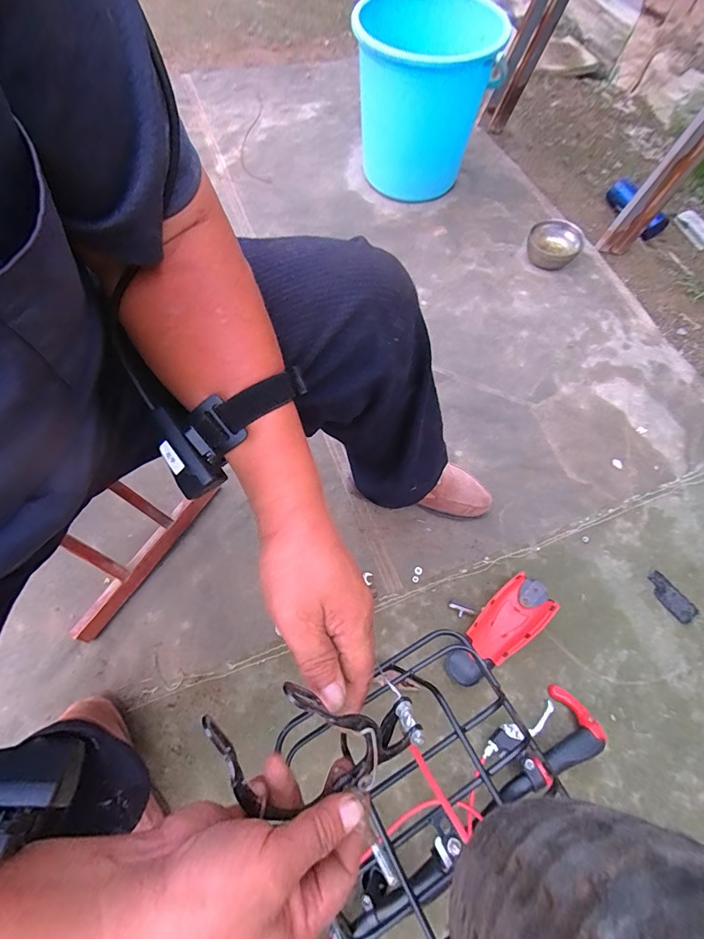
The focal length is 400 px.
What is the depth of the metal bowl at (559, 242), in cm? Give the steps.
Opposite edges: (526, 245), (584, 245)
Real size ≈ 14.6 cm
Size in the image = 584 - 526 = 58 px
Depth = focal length · real size / size in the image = 400 · 14.6 / 58 = 100.7 cm
